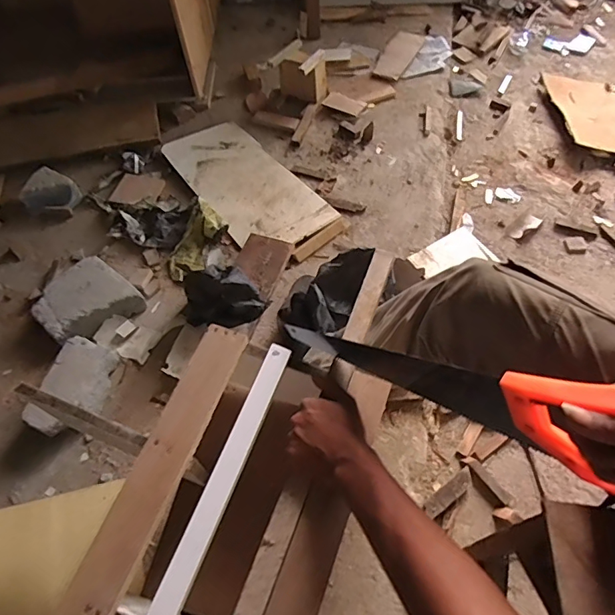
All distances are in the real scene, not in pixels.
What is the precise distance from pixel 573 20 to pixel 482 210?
3.604ft

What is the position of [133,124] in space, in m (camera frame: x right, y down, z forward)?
(-0.536, -0.563, 1.446)

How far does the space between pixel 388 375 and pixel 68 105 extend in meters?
1.460

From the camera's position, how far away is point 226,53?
5.694 feet

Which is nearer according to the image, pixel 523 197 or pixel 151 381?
pixel 151 381

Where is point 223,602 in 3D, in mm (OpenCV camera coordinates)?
(-109, 384, 611)

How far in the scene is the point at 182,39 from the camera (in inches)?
56.27

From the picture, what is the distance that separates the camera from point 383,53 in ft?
5.435

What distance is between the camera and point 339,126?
1447 millimetres

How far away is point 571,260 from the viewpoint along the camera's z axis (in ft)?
3.931

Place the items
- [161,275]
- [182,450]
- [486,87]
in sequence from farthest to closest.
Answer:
[486,87]
[161,275]
[182,450]

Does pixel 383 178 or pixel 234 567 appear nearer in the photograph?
pixel 234 567

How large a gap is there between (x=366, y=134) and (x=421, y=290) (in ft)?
2.854

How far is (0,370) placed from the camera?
105.6 centimetres

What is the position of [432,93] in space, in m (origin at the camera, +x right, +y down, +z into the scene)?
(0.405, -0.694, 1.526)

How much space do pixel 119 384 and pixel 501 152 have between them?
1.245m

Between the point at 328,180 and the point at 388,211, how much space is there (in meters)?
0.208

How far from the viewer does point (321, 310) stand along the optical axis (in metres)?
0.957

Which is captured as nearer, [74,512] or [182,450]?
[182,450]

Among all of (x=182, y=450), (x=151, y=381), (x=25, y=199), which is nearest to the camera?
(x=182, y=450)

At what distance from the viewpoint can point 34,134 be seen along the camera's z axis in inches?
56.90

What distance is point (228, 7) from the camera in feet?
6.149

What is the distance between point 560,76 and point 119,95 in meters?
1.479
